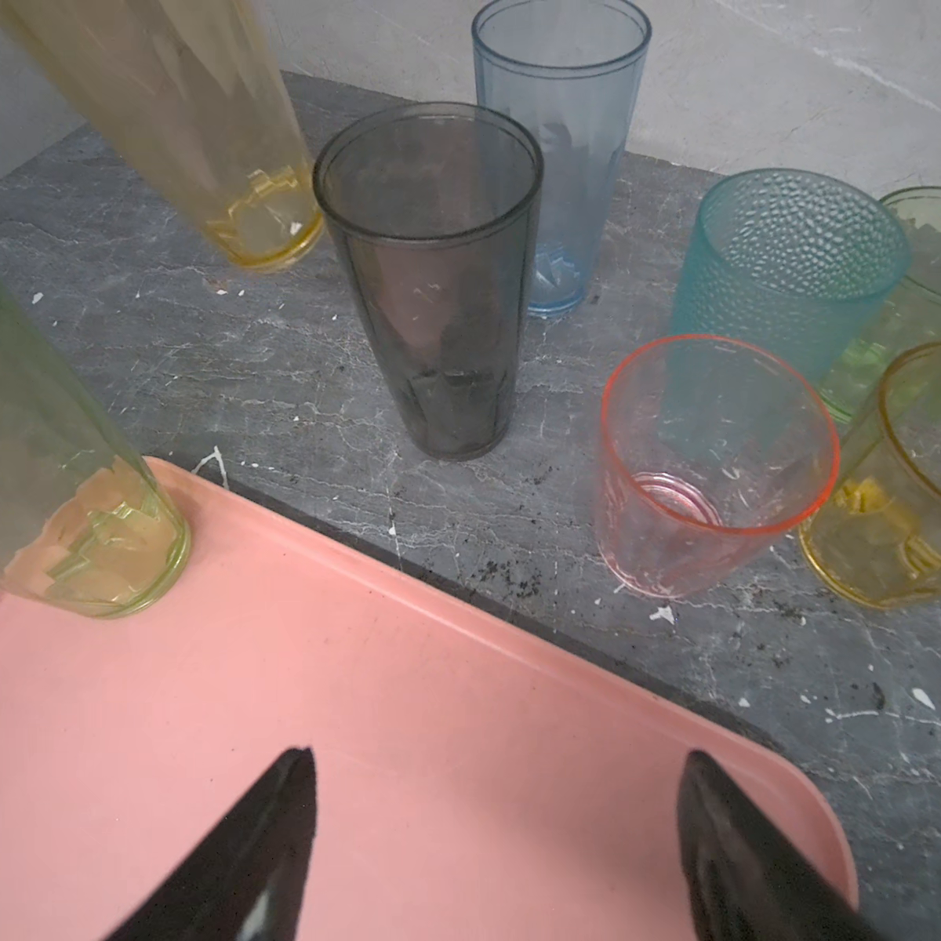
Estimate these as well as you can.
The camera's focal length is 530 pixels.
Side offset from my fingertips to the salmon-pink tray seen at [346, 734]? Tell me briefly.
Around 60 millimetres left.
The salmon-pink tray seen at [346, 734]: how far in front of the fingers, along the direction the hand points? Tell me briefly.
About 91 millimetres, forward only.
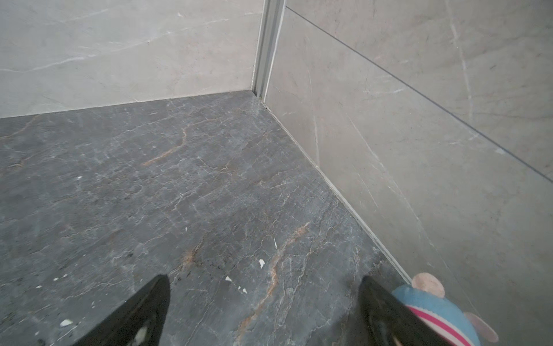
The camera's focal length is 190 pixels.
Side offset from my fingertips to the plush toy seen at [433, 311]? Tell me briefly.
Around 182 millimetres right.
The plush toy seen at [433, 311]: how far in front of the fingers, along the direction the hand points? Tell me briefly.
About 57 millimetres, forward only.
